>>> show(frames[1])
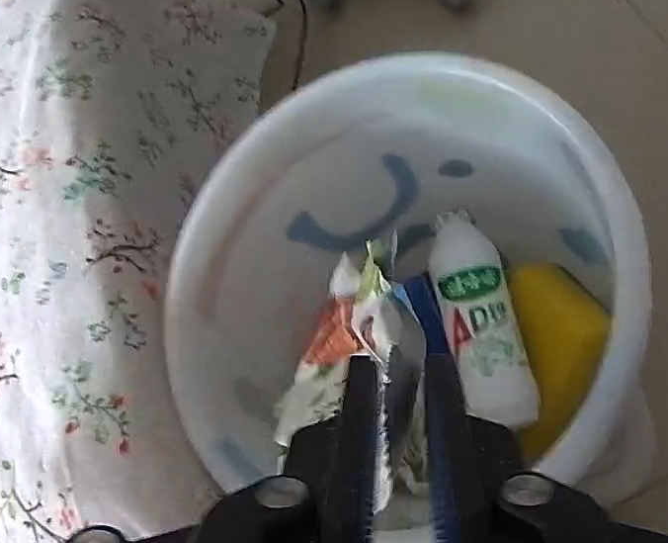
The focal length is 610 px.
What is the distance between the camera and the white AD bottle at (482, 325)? Roughly 28.4 centimeters.
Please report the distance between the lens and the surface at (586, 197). Roughly 21.1 centimeters.
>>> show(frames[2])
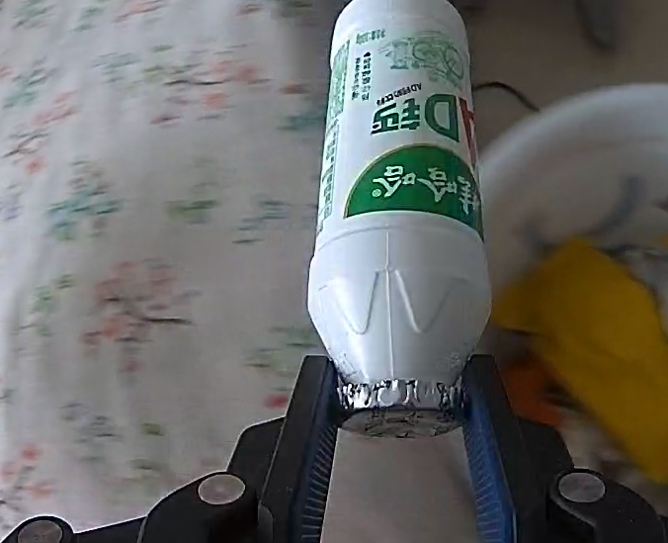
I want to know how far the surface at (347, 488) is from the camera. Roughly 18.6 centimeters.
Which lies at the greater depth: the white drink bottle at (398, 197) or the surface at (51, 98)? The surface at (51, 98).
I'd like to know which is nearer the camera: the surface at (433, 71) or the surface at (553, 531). The surface at (553, 531).
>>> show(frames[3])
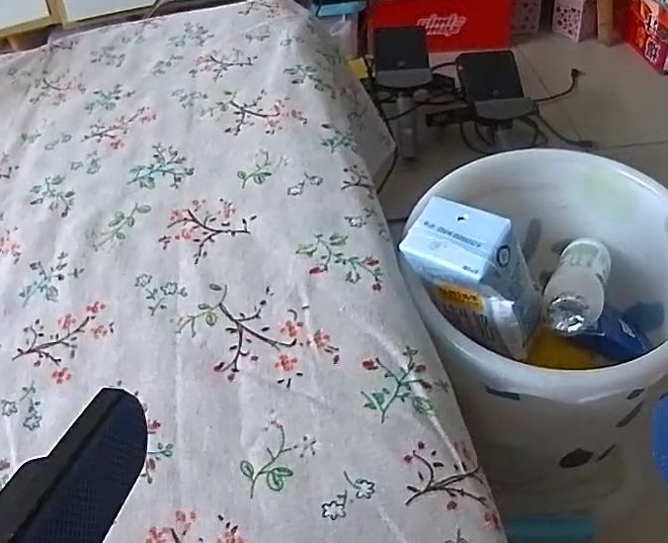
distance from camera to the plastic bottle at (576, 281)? Roughly 33.9 centimeters.
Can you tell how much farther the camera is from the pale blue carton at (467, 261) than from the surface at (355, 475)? Roughly 4.1 centimeters.
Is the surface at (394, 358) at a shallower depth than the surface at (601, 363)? Yes.
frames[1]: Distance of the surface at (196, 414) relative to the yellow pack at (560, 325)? Roughly 16.9 centimeters.
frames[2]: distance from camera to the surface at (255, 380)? Roughly 21.2 centimeters.
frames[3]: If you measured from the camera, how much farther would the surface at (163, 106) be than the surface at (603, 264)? Roughly 6.3 centimeters.
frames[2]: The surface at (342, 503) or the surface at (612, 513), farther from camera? The surface at (342, 503).
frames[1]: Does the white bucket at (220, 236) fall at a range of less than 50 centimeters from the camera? Yes.
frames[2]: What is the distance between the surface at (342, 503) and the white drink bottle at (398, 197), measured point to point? Roughly 11.1 centimeters.
